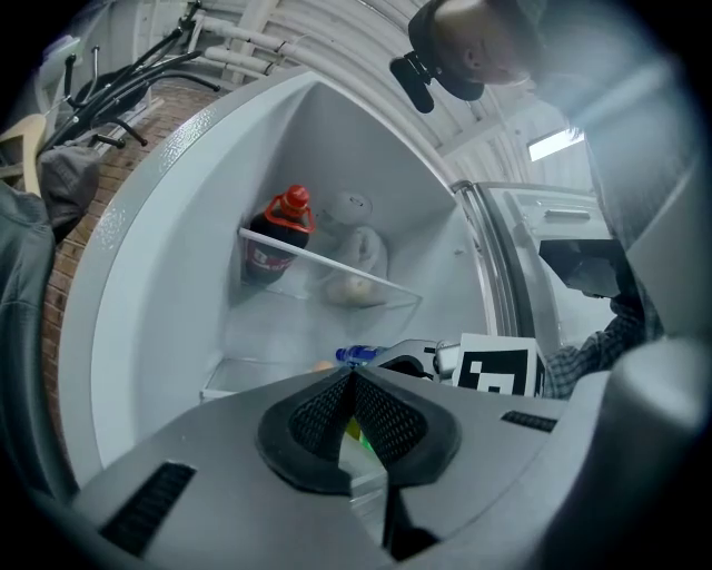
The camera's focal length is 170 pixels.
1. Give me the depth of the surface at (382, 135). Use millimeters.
The camera sees the surface at (382, 135) at a depth of 237 millimeters.
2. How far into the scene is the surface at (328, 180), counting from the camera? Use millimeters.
Looking through the camera, the surface at (328, 180) is about 332 millimeters away.
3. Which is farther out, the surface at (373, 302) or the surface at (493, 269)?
Of the surface at (373, 302) and the surface at (493, 269), the camera is farther from the surface at (373, 302).
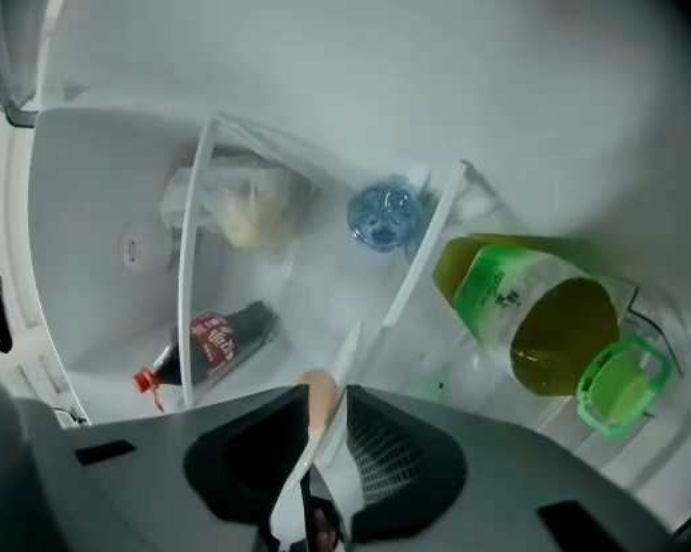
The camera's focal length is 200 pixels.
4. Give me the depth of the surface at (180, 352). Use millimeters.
The camera sees the surface at (180, 352) at a depth of 197 millimeters.
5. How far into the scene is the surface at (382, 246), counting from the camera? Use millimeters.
Looking through the camera, the surface at (382, 246) is about 209 millimeters away.
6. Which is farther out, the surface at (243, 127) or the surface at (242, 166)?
Of the surface at (243, 127) and the surface at (242, 166), the camera is farther from the surface at (242, 166).
